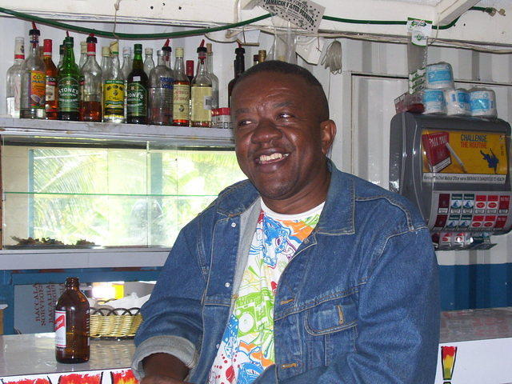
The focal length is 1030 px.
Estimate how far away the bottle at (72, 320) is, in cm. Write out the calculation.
Edge pixels: (71, 277), (72, 363)
Actual size ≈ 16.7 cm
Apparent size = √((72 − 71)² + (363 − 277)²) = 86 px
Depth = focal length × actual size / apparent size = 1030 × 16.7 / 86 = 200.0 cm
